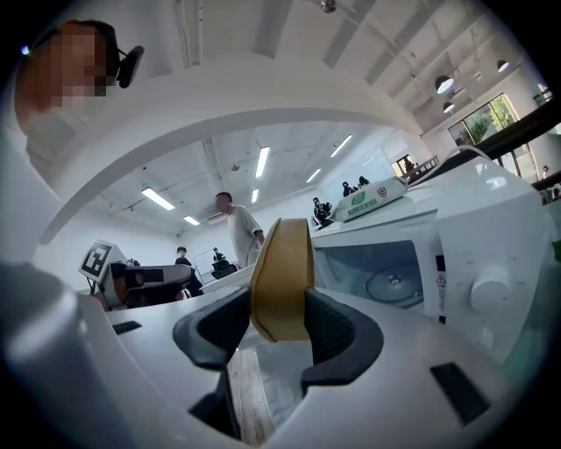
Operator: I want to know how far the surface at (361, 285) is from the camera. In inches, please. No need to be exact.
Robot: 14 in.
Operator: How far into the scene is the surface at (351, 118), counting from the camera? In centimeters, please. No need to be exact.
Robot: 159 cm.
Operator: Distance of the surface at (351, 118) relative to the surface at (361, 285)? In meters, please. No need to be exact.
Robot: 2.35 m.
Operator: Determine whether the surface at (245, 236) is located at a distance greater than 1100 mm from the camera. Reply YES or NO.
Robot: YES.
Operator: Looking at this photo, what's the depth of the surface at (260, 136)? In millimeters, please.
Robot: 3117 mm.
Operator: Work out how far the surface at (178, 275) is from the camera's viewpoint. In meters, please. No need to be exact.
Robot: 0.17 m.
